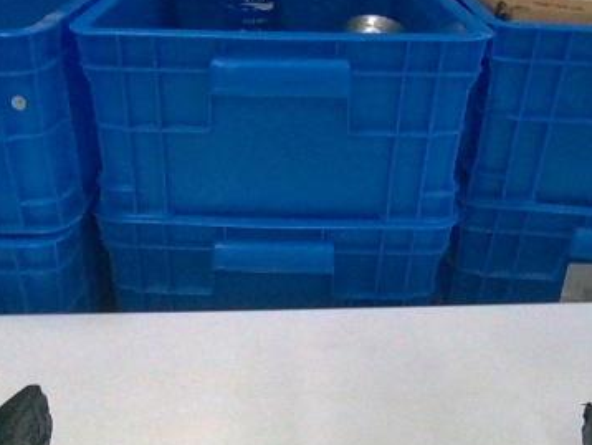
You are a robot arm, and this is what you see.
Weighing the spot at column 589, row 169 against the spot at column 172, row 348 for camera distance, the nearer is the spot at column 172, row 348.
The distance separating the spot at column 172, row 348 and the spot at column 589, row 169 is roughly 15.1 inches.
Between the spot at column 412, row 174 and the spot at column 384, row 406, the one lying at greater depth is the spot at column 412, row 174.
